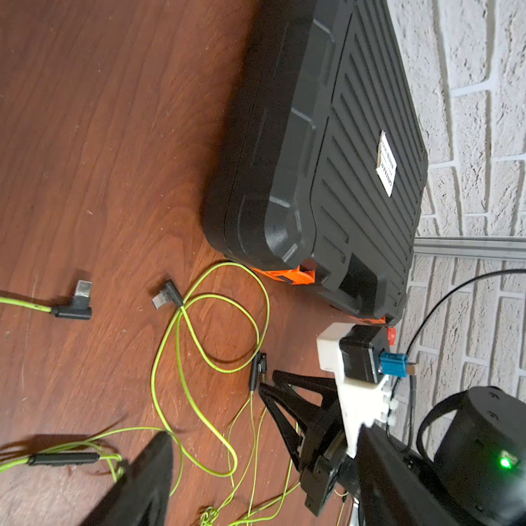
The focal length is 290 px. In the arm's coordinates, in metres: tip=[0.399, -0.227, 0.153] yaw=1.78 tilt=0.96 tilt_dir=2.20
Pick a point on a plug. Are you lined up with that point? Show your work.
Plug: pixel (76, 311)
Spot straight below the gripper: (88, 341)
Offset right in the picture: about -0.007 m
Offset up in the picture: about 0.020 m
Picture right, in the arm's axes = (cos(yaw), sin(yaw)) = (cos(1.78), sin(1.78)) = (-0.208, 0.978)
Picture up, in the arm's axes = (-sin(yaw), cos(yaw)) = (-0.978, -0.208)
Move = offset right * picture right + offset up * picture up = -0.007 * (-0.208, 0.978) + 0.020 * (-0.978, -0.208) = (-0.018, -0.011) m
New position = tip + move = (0.399, -0.227) + (-0.018, -0.011) = (0.381, -0.238) m
Distance to move = sqrt((-0.018)^2 + (-0.011)^2) = 0.021 m
Lined up (within 0.02 m)? 0.021 >= 0.02, so no
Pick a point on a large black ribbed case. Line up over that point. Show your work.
Large black ribbed case: pixel (298, 207)
Spot straight below the gripper: (88, 341)
Offset right in the picture: about 0.103 m
Offset up in the picture: about 0.076 m
Picture right, in the arm's axes = (cos(yaw), sin(yaw)) = (cos(1.78), sin(1.78)) = (-0.208, 0.978)
Picture up, in the arm's axes = (-sin(yaw), cos(yaw)) = (-0.978, -0.208)
Move = offset right * picture right + offset up * picture up = 0.103 * (-0.208, 0.978) + 0.076 * (-0.978, -0.208) = (-0.096, 0.085) m
New position = tip + move = (0.399, -0.227) + (-0.096, 0.085) = (0.303, -0.142) m
Distance to move = sqrt((-0.096)^2 + 0.085^2) = 0.128 m
Lined up already (within 0.02 m)? 0.128 >= 0.02, so no
